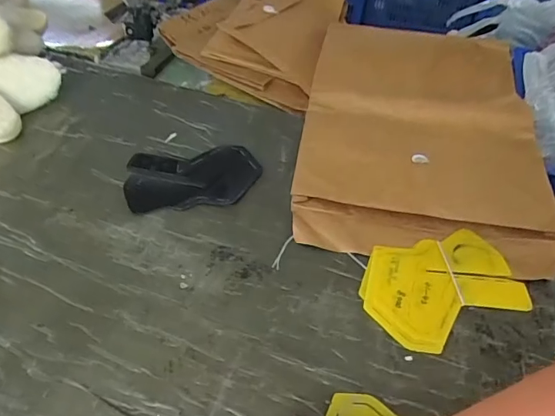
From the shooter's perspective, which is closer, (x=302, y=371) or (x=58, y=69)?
(x=302, y=371)

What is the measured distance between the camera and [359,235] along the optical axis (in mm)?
590

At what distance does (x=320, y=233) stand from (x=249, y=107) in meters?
0.301

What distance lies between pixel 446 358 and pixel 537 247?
21.9 centimetres

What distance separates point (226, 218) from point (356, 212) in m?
0.172

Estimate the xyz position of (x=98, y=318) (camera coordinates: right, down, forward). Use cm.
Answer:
(-18.9, 11.7, 47.5)

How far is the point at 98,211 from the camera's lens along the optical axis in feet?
1.925

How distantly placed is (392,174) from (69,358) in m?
0.462

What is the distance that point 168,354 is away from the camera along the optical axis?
452mm

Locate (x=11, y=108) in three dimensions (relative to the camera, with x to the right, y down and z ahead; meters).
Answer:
(-0.396, -0.149, 0.668)

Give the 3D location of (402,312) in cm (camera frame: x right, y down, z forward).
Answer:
(13.7, 11.5, 50.5)

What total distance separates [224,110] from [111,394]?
48.7 centimetres

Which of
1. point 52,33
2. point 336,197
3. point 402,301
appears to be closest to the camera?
point 402,301

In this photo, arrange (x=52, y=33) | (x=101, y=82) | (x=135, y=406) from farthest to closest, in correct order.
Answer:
1. (x=52, y=33)
2. (x=101, y=82)
3. (x=135, y=406)

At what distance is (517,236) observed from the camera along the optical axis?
1.949ft

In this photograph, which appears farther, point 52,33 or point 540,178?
point 52,33

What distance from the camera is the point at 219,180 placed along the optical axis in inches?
25.34

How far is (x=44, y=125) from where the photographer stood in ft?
2.298

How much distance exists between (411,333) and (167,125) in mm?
476

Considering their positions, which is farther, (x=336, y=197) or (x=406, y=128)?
(x=406, y=128)

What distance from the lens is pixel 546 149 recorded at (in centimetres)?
68.6

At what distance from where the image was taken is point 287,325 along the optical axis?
486mm

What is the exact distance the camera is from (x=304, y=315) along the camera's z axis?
0.497 m
